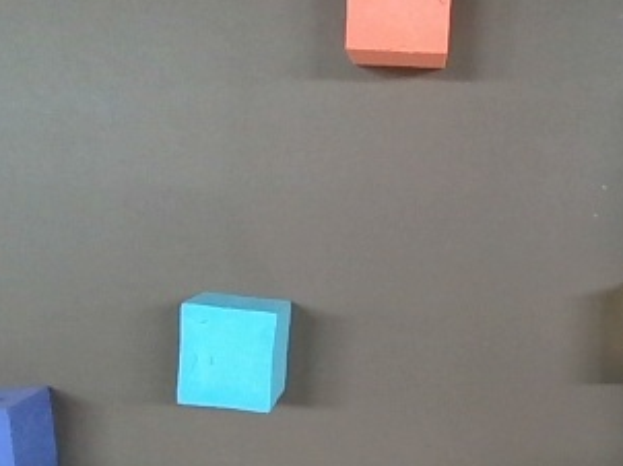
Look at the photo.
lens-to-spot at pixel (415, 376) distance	0.536 metres
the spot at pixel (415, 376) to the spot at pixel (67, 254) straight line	0.248 metres
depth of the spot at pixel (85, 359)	0.567 metres
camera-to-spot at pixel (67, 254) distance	0.565 metres
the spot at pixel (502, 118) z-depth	0.520 metres
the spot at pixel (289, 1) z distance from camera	0.536 metres
